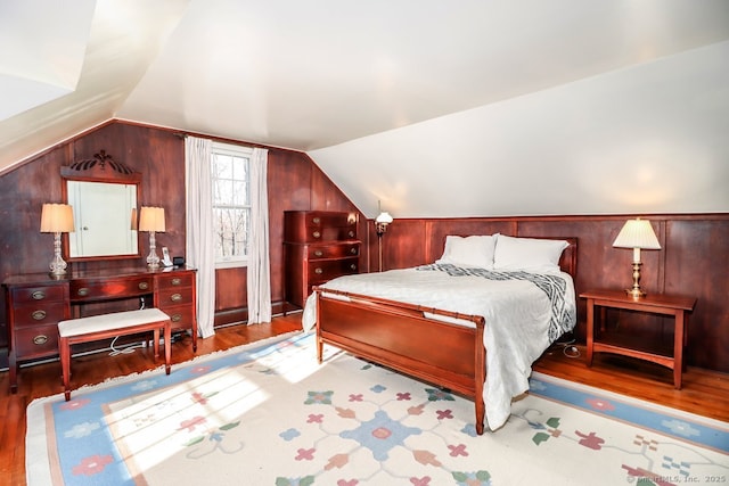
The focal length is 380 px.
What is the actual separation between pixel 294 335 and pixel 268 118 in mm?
2264

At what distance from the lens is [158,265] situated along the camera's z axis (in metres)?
3.81

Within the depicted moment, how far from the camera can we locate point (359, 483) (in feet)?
5.89

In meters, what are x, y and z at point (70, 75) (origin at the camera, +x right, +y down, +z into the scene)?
(-1.34, -0.76, 1.71)

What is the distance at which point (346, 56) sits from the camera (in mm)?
2287

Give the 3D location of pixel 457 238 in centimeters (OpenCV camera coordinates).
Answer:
(114, -6, 462)

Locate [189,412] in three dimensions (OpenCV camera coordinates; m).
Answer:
(-1.15, 1.11, 2.47)

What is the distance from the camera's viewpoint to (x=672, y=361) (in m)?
2.80

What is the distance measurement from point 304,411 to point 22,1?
7.78 feet

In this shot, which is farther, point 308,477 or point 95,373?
point 95,373

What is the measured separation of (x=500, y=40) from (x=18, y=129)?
270cm

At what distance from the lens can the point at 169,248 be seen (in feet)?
13.2

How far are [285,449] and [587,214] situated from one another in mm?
3539

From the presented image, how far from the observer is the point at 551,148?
3.38m

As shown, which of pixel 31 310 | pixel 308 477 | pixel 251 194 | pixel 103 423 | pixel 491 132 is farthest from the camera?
pixel 251 194

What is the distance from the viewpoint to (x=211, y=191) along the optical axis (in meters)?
4.28

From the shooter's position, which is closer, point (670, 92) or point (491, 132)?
point (670, 92)

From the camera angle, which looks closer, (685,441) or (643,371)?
(685,441)

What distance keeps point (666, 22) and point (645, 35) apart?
0.47ft

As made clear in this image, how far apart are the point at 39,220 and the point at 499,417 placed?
399cm

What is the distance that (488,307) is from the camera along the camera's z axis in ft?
7.44

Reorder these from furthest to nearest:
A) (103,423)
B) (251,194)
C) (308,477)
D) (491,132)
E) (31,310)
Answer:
(251,194) → (491,132) → (31,310) → (103,423) → (308,477)

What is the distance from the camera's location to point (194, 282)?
365cm
